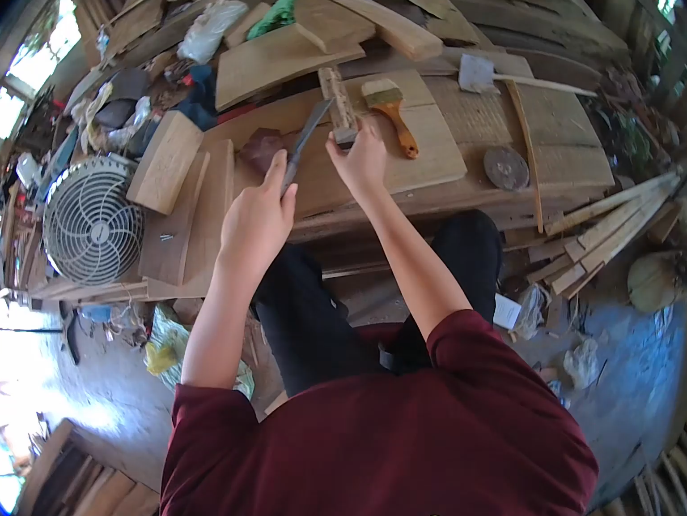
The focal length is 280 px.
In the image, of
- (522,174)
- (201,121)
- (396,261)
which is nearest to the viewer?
(396,261)

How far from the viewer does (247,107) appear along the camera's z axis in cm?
54.6

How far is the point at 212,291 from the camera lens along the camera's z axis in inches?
11.24

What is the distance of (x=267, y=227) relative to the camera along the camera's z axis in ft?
0.960

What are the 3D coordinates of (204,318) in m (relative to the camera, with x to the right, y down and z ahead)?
(-0.165, 0.071, 0.291)

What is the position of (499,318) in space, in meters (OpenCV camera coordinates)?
(0.598, 0.228, 0.919)

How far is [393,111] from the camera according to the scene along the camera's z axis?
442mm

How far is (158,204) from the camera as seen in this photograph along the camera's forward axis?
1.299 ft

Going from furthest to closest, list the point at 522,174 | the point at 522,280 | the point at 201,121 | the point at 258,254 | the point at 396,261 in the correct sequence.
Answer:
the point at 522,280 > the point at 201,121 > the point at 522,174 > the point at 396,261 > the point at 258,254

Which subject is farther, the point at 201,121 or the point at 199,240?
the point at 201,121

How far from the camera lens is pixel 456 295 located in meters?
0.340

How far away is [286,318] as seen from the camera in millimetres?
519

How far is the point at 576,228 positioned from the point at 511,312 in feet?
1.774

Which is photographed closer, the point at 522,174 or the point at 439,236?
the point at 522,174

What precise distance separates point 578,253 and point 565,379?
67.6cm

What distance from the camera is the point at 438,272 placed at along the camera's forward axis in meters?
0.348

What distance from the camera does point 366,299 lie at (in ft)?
3.498

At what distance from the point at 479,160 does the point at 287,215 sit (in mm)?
379

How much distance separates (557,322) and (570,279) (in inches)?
17.21

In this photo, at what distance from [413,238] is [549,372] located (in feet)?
3.651

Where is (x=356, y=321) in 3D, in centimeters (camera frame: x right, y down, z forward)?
(5.2, 25.6, 109.0)

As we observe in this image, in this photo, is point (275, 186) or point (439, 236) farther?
point (439, 236)

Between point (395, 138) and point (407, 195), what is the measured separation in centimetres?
10.5
